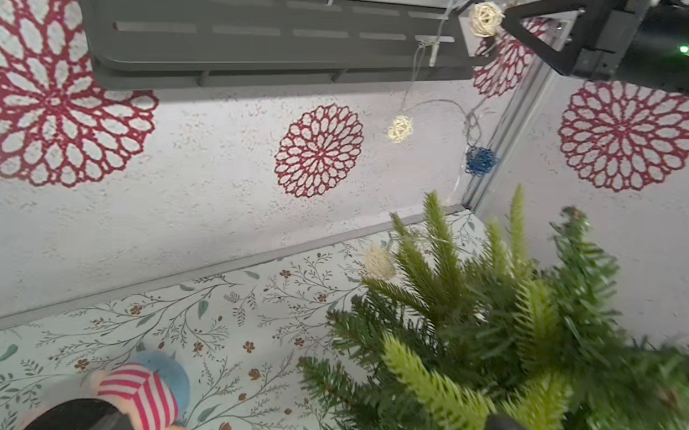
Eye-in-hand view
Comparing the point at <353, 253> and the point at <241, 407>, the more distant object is the point at <353, 253>.
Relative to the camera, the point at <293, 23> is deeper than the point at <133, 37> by 7.4 cm.
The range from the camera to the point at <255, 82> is 37.5 cm.
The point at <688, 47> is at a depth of 30.2 cm.
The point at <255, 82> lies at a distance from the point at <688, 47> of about 35.6 cm.
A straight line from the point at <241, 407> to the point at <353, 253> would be 32.4 cm long.
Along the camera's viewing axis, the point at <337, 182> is 66.9 cm out.
